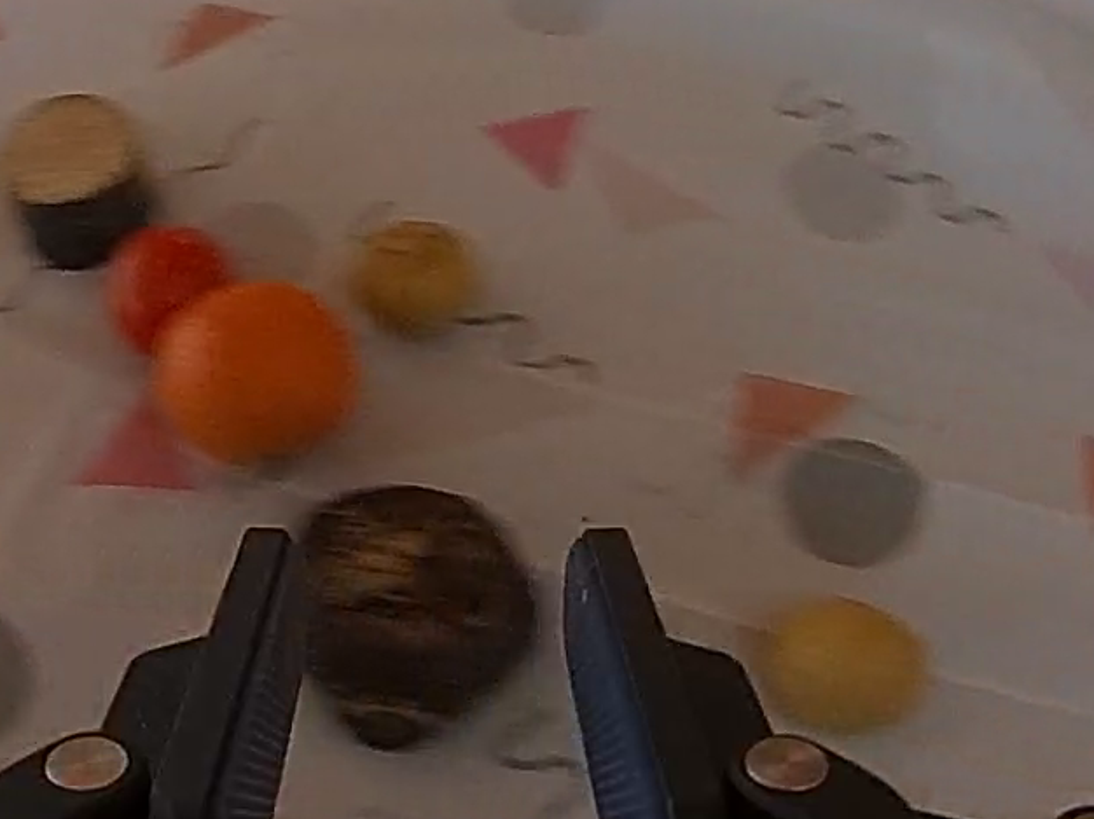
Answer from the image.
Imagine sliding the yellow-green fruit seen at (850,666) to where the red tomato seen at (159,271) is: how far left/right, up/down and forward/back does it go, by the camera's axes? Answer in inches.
5.3 left, 2.8 up and 2.2 forward
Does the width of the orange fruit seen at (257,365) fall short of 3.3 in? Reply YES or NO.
YES
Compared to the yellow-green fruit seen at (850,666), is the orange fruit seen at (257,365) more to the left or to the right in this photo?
left
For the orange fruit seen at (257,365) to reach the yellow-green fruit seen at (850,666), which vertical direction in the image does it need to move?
down
